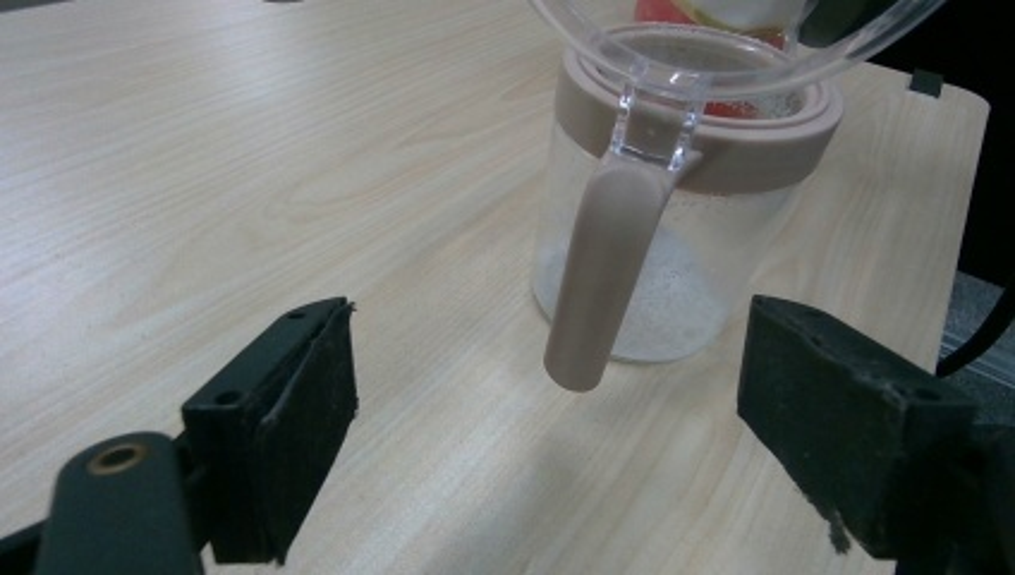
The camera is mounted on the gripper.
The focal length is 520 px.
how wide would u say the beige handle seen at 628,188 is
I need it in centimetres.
~1.6 cm

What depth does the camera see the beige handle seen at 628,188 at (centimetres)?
~11.4 cm

